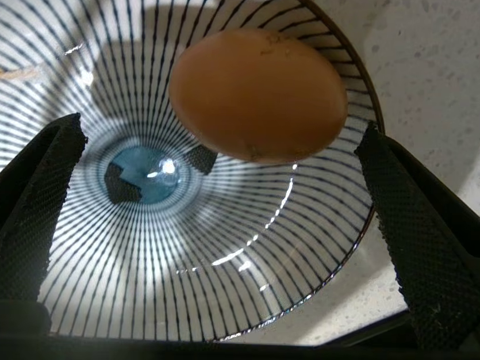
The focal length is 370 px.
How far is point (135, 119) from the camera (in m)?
0.15
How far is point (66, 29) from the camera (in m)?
0.12
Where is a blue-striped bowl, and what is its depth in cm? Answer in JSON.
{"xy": [188, 267], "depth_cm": 18.3}
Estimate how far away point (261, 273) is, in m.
0.17
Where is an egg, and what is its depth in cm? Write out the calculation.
Location: (260, 100)
Endpoints: (170, 78), (346, 113)
Span in the image = √((346 − 170)² + (113 − 78)²) = 179 px
Physical span ≈ 5.7 cm
Distance from the camera = focal length × physical span ÷ span in the image = 370 × 5.7 ÷ 179 = 11.8 cm
